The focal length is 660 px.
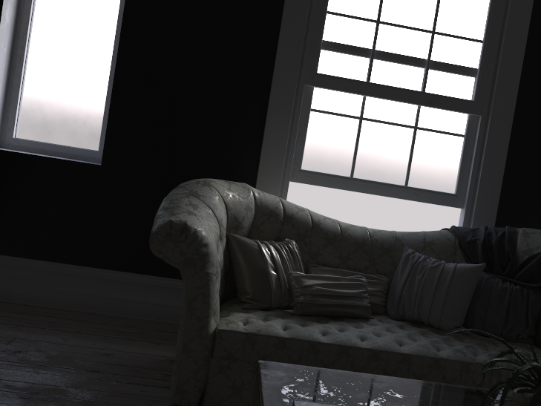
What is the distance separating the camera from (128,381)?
363cm

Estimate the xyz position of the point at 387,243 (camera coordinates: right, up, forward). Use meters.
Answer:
(0.79, -0.28, 4.39)

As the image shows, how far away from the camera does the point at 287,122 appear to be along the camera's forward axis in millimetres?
4799

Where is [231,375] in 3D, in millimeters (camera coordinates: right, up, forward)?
(-194, -879, 3368)

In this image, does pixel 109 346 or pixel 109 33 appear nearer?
pixel 109 346

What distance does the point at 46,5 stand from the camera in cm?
513

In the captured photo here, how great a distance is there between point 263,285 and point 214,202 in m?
0.56

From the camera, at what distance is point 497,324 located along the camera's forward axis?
3926mm

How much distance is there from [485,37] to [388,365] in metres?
2.75

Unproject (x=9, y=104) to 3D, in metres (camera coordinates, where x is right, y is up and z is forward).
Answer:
(-1.98, 0.75, 5.13)

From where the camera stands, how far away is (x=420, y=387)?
2361mm

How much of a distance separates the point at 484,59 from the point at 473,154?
2.37ft

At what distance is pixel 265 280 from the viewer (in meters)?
3.83

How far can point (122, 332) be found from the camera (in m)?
4.52

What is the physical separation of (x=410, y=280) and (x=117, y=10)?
10.00 ft

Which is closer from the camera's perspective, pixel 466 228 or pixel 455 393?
pixel 455 393

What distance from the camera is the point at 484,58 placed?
16.0 ft

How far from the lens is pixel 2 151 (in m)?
4.86

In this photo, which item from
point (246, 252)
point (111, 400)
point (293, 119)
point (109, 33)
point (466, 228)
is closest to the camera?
point (111, 400)

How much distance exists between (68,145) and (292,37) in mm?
1925

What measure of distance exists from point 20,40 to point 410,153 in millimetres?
3073

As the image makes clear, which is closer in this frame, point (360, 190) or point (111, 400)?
point (111, 400)

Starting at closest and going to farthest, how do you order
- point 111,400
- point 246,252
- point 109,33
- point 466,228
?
point 111,400 → point 246,252 → point 466,228 → point 109,33
